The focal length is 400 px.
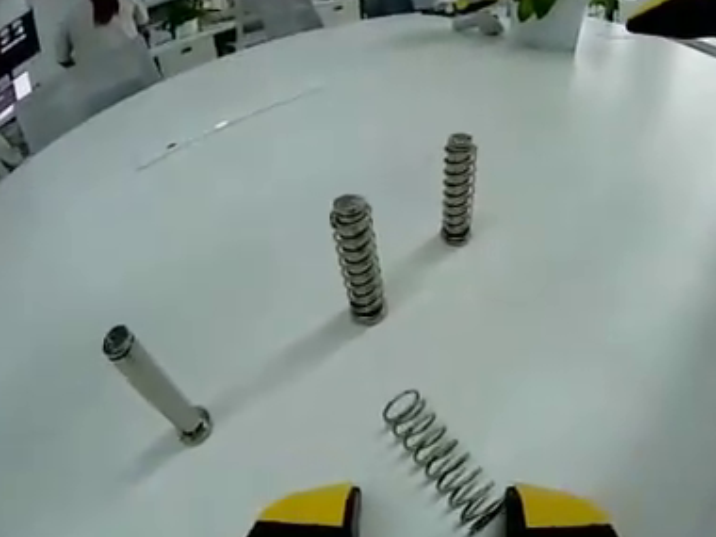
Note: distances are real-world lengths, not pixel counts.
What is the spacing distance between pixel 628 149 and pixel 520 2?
17.56 inches

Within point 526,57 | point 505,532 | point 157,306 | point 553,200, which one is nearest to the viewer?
point 505,532

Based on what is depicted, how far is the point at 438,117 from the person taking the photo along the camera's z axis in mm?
347

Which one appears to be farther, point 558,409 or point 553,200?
point 553,200

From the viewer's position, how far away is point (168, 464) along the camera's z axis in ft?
0.45

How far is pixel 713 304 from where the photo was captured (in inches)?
5.82

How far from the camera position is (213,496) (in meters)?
0.12

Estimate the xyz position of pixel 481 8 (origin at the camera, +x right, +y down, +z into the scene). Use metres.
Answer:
(0.332, -0.824, 1.013)

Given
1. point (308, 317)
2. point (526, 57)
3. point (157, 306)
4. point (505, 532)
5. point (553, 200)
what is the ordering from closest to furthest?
point (505, 532) < point (308, 317) < point (157, 306) < point (553, 200) < point (526, 57)

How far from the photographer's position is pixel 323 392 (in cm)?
15.2

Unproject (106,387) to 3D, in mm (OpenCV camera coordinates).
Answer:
(-133, 55, 170)

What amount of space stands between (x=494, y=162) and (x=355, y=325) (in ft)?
0.56

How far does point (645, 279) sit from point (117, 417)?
0.896ft

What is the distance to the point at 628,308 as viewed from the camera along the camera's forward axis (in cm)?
15.7

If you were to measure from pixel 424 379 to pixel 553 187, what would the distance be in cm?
16.8

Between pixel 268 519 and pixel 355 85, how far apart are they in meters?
0.47

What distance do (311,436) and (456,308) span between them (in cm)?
8.4

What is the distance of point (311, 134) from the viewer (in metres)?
0.35

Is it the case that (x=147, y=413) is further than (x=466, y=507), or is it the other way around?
(x=147, y=413)

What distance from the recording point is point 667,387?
123mm

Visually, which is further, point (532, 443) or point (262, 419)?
point (262, 419)

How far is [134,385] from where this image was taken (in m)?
0.12

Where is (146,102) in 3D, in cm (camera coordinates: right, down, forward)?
(-43.8, -33.1, 67.0)
